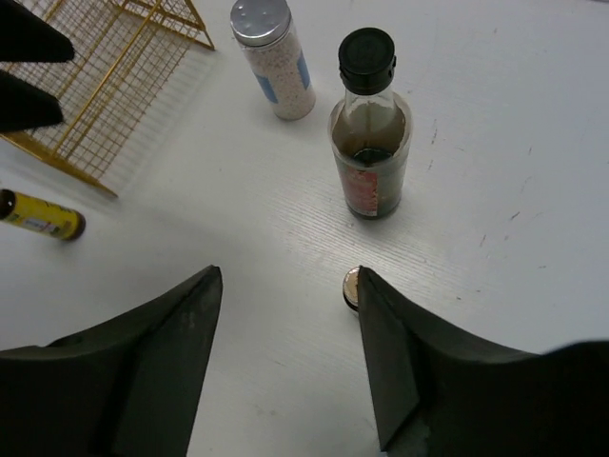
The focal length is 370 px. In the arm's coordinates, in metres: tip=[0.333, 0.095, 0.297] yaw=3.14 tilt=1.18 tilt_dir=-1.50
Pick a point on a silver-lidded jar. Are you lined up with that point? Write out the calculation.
Silver-lidded jar: at (261, 23)
Spot straight below the gripper: (346, 319)
Gap right in the image ≈ -0.058 m
Gap up in the image ≈ 0.260 m
Image right, in the arm's axes = (cos(yaw), sin(yaw)) = (cos(3.14), sin(3.14)) = (-1.000, 0.002)
Image up, in the arm's axes = (-sin(yaw), cos(yaw)) = (-0.002, -1.000)
Move = gap right × image right + gap up × image up = -0.058 × (-1.000, 0.002) + 0.260 × (-0.002, -1.000) = (0.057, -0.260) m
Goal = tip + move = (0.333, 0.095) + (0.057, -0.260) = (0.390, -0.165) m
Length of the move = √(0.057² + (-0.260)²) = 0.266 m
Lined up (within 0.02 m)? 0.266 ≥ 0.02, so no
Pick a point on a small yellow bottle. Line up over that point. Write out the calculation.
Small yellow bottle: at (30, 213)
Spot straight below the gripper: (346, 319)
Gap right in the image ≈ -0.358 m
Gap up in the image ≈ 0.117 m
Image right, in the arm's axes = (cos(yaw), sin(yaw)) = (cos(3.14), sin(3.14)) = (-1.000, 0.002)
Image up, in the arm's axes = (-sin(yaw), cos(yaw)) = (-0.002, -1.000)
Move = gap right × image right + gap up × image up = -0.358 × (-1.000, 0.002) + 0.117 × (-0.002, -1.000) = (0.358, -0.118) m
Goal = tip + move = (0.333, 0.095) + (0.358, -0.118) = (0.691, -0.023) m
Length of the move = √(0.358² + (-0.118)²) = 0.377 m
Lined up before moving (within 0.02 m)? 0.377 ≥ 0.02, so no
